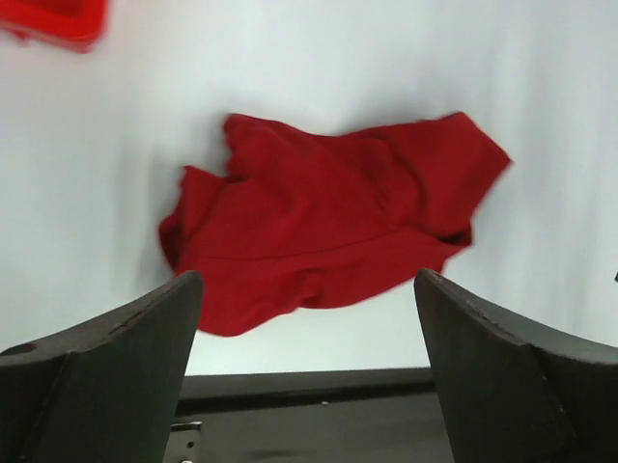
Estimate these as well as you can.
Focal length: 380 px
I'd like to know how much farther the spot at pixel (x=185, y=13) is than the spot at pixel (x=157, y=329) from where the camera is.
23.5 centimetres

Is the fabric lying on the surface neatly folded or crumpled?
Loosely crumpled

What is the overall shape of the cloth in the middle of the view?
Irregular, with uneven edges

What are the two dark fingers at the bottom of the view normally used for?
They are normally used for gripping and holding objects.

Estimate how far the spot at pixel (x=569, y=56) lies from the spot at pixel (x=266, y=294) in the physical scene.
57.4 centimetres

